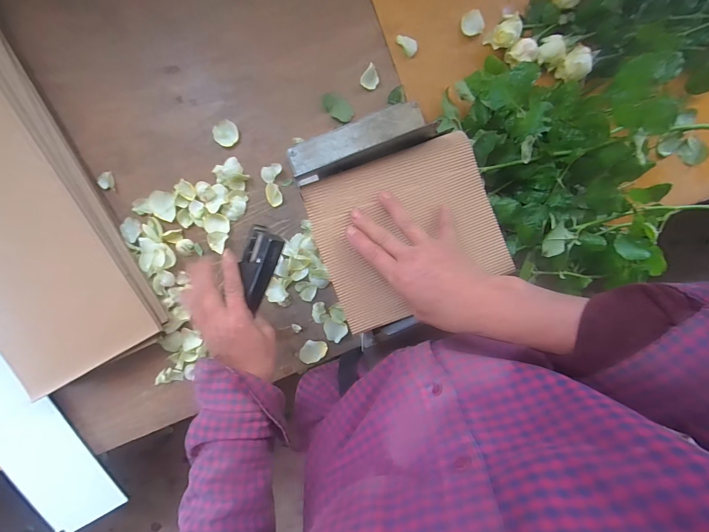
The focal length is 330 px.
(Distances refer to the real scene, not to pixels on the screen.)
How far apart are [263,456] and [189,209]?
37.3cm

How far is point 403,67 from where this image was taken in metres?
0.517

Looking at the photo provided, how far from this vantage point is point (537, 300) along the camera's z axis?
11.26 inches

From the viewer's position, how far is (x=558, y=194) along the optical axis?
1.344 feet

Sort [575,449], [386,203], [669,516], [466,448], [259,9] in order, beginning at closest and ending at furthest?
[669,516]
[575,449]
[466,448]
[386,203]
[259,9]

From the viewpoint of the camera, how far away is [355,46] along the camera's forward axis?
51.6 centimetres

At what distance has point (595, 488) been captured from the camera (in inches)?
7.19

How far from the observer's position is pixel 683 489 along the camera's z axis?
0.165 meters

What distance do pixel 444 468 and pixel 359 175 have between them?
30.2 cm

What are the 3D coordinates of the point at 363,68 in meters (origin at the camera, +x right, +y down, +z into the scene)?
(0.013, -0.307, 0.518)

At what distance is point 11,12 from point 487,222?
0.736 metres

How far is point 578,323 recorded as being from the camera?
26.6 centimetres

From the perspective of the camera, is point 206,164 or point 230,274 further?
point 206,164

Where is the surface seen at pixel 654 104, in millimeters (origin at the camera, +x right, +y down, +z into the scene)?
(304, -163, 338)

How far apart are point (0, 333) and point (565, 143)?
815mm

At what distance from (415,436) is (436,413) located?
2.6 centimetres

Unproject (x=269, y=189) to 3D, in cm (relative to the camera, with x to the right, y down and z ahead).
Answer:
(-13.4, -12.0, 52.4)

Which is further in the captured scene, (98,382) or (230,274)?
(98,382)

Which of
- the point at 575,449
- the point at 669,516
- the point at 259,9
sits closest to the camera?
the point at 669,516

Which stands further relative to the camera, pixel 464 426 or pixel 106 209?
pixel 106 209

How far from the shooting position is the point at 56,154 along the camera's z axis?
1.549 ft

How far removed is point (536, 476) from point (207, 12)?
0.672m

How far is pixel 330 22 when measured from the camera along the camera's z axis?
0.512 m
